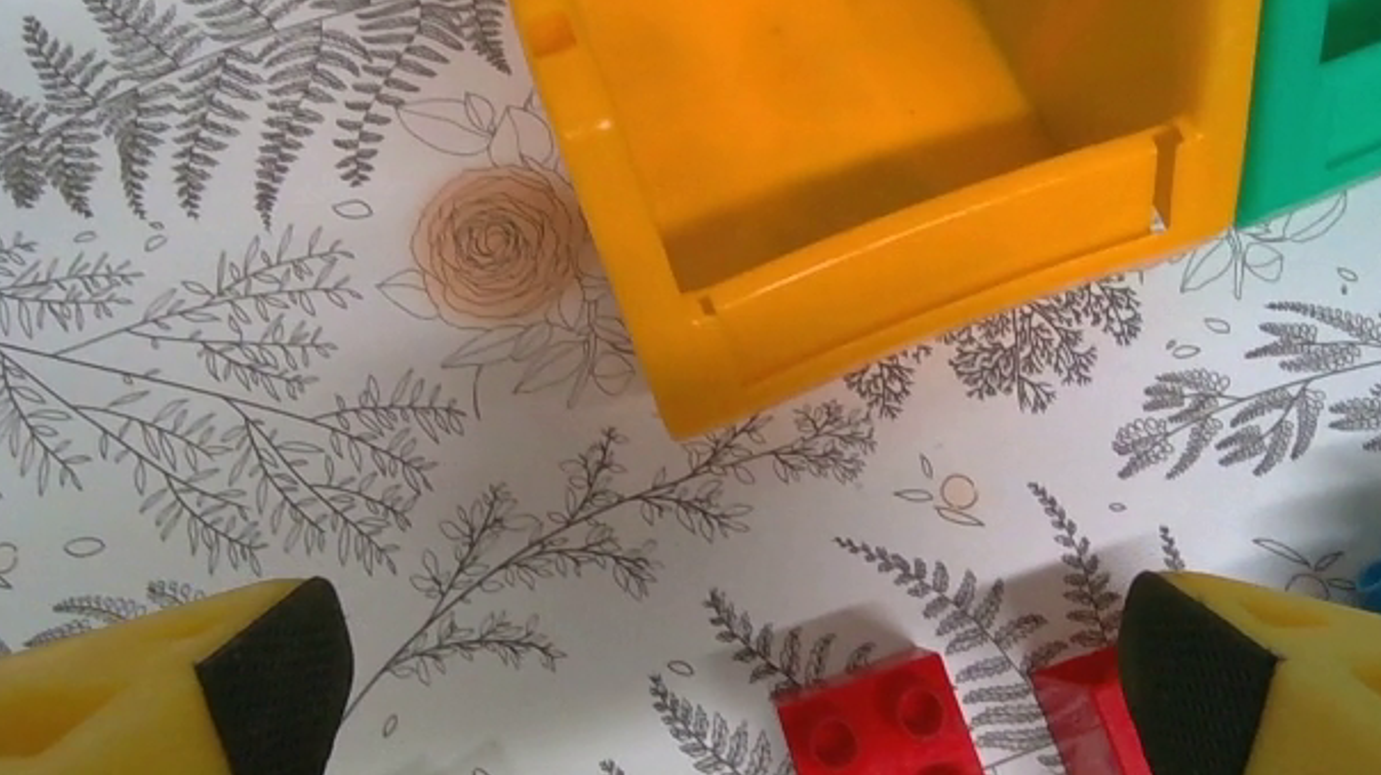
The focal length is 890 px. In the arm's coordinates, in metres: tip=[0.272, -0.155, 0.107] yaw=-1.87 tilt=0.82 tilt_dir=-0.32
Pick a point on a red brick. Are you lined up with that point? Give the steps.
Red brick: at (901, 753)
Spot straight below the gripper: (719, 624)
Offset right in the image ≈ 0.032 m
Offset up in the image ≈ -0.022 m
Image right, in the arm's axes = (cos(yaw), sin(yaw)) = (cos(-1.87), sin(-1.87)) = (-0.295, -0.956)
Image up, in the arm's axes = (-sin(yaw), cos(yaw)) = (0.956, -0.295)
Move = offset right × image right + offset up × image up = 0.032 × (-0.295, -0.956) + (-0.022) × (0.956, -0.295) = (-0.030, -0.024) m
New position = tip + move = (0.272, -0.155) + (-0.030, -0.024) = (0.242, -0.179) m
Length of the move = √((-0.030)² + (-0.024)²) = 0.038 m
Lined up (within 0.02 m)? 0.038 ≥ 0.02, so no
